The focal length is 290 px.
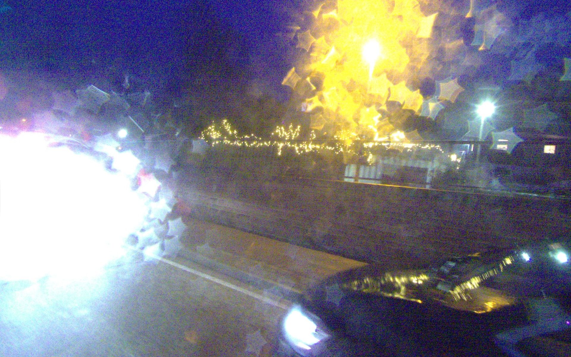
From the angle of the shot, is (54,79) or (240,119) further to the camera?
(240,119)

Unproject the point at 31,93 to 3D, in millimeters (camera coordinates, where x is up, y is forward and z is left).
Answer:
(1168, 3816, 3321)

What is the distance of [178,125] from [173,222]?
2945 cm

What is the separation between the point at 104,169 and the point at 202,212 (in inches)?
191

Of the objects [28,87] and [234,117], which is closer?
[28,87]

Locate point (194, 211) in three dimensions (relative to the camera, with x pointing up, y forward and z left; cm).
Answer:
(-80, 973, 305)

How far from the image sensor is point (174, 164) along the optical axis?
1106 centimetres

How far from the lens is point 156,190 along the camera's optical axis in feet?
37.3

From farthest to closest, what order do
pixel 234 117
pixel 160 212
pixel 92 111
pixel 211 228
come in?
pixel 234 117 > pixel 160 212 > pixel 211 228 > pixel 92 111

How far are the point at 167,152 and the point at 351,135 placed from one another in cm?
1174

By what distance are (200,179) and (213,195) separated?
855 millimetres

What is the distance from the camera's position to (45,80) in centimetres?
390

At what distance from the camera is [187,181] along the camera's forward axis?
1024 centimetres

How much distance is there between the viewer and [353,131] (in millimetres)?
23714

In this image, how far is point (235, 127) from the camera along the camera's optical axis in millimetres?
20851

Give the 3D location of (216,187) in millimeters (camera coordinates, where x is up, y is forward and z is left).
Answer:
(-32, 9252, 2215)

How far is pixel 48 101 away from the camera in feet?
13.0

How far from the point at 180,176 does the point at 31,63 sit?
22.3ft

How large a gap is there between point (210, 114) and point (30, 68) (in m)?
32.3

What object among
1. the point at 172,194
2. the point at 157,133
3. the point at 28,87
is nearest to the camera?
the point at 28,87

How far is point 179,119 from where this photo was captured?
40308 mm

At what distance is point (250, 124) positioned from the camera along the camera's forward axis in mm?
20728
